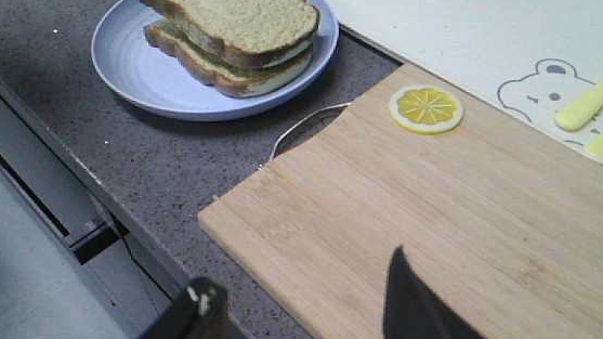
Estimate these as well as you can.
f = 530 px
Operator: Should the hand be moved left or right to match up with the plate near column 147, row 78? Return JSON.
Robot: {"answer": "left"}
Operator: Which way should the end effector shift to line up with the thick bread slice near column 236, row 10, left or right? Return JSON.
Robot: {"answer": "left"}
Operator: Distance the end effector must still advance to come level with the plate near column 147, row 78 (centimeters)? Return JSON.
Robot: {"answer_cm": 38.5}
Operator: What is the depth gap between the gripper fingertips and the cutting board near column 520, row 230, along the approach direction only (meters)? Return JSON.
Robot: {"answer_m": 0.220}
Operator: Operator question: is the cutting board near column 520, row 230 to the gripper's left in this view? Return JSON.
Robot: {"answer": false}
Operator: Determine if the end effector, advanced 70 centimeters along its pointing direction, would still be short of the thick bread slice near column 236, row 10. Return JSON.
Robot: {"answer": false}
